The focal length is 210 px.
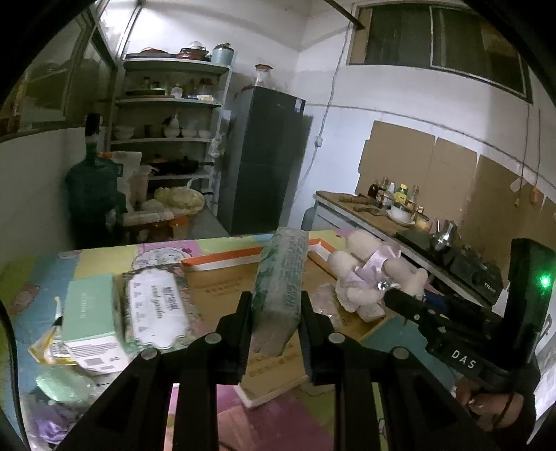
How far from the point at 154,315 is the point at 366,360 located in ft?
0.606

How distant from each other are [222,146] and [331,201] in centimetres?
141.8

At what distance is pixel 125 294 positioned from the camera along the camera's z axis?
187 millimetres

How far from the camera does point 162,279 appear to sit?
216 millimetres

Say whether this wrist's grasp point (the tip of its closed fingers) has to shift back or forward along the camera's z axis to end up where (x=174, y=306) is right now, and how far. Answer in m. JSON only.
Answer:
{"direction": "forward", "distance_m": 0.057}

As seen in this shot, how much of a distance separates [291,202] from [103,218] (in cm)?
198.2

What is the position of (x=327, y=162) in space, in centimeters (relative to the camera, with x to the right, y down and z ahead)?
(49.2, -75.8, 190.4)

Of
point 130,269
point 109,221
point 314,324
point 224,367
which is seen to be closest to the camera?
point 224,367

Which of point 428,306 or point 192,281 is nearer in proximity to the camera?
point 428,306

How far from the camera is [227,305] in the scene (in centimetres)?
28.0

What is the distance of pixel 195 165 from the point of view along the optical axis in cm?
180.9

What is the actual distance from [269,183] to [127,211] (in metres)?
1.394

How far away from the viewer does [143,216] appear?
811 mm

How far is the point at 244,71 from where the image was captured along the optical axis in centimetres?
176.1

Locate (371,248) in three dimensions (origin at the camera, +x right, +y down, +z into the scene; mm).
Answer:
(76, 5, 159)

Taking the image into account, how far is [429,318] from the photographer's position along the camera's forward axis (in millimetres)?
125

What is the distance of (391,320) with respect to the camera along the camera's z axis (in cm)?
30.4

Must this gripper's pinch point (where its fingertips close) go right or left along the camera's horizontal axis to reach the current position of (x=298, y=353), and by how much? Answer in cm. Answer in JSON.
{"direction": "right", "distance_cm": 2.6}

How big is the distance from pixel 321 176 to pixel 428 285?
5.731 feet

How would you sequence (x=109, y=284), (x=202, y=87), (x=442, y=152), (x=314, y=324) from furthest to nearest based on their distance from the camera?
(x=202, y=87), (x=442, y=152), (x=109, y=284), (x=314, y=324)

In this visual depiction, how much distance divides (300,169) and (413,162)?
49.90 inches

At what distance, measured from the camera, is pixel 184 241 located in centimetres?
40.4

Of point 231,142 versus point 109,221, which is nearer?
point 109,221

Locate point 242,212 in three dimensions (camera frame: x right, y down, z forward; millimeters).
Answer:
(-335, -293, 2067)

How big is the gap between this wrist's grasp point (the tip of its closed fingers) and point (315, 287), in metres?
0.237

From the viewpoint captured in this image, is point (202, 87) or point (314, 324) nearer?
point (314, 324)

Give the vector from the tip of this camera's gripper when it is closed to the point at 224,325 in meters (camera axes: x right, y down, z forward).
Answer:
(-0.024, 0.004, -0.040)
